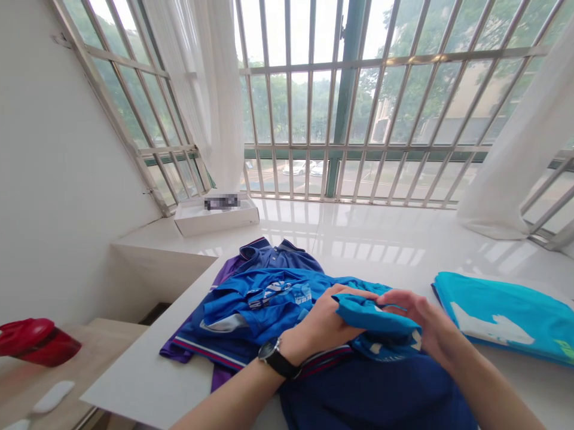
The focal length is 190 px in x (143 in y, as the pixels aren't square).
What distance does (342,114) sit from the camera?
91.5 cm

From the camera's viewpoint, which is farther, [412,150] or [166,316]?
[412,150]

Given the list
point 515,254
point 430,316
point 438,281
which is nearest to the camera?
point 430,316

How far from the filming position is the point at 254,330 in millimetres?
335

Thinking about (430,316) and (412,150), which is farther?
(412,150)

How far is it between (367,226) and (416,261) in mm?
487

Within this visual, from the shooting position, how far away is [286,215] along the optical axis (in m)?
1.361

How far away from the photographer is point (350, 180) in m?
1.075

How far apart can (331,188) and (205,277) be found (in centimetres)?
92.5

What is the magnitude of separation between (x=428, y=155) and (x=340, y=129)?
0.475 meters

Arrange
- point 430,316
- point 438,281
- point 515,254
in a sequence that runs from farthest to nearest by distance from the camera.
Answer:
point 515,254 > point 438,281 > point 430,316

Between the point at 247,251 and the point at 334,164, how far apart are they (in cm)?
83.9

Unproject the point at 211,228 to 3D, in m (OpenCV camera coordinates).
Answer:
(-0.359, 0.087, 0.912)

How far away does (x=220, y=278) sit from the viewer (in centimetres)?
50.6

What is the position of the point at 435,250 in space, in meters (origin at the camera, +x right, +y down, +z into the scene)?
(0.983, 0.311, 1.167)

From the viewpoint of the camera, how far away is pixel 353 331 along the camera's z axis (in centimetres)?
26.2

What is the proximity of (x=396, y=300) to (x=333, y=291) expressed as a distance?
10.3cm

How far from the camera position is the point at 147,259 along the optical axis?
3.634 feet

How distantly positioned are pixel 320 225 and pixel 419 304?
111.8cm

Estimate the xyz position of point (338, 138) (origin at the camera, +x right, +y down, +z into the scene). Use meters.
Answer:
(0.281, -0.545, 0.983)

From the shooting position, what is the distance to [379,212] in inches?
45.55

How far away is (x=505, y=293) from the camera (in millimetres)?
366

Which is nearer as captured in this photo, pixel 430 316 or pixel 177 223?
pixel 430 316
